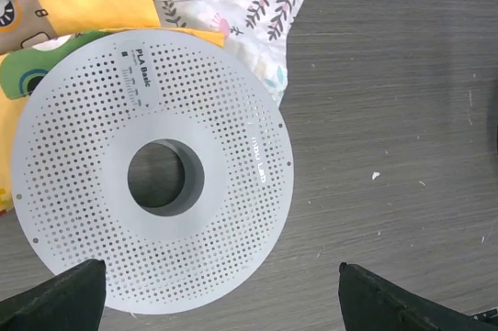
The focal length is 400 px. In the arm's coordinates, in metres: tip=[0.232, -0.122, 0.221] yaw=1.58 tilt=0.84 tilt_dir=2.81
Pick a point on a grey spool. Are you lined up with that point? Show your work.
Grey spool: pixel (148, 86)
Going straight down, the gripper lands at: (154, 229)
Offset right in the picture ≈ -0.003 m
Offset up in the picture ≈ 0.098 m
Picture right, in the arm's axes = (cos(yaw), sin(yaw)) = (cos(1.58), sin(1.58)) = (-0.009, 1.000)
Picture up, in the arm's axes = (-sin(yaw), cos(yaw)) = (-1.000, -0.009)
Move = offset right × picture right + offset up × picture up = -0.003 × (-0.009, 1.000) + 0.098 × (-1.000, -0.009) = (-0.098, -0.004) m
New position = tip + move = (0.232, -0.122) + (-0.098, -0.004) = (0.134, -0.126) m
Length of the move = √((-0.098)² + (-0.004)²) = 0.098 m
Lined up (within 0.02 m)? 0.098 ≥ 0.02, so no
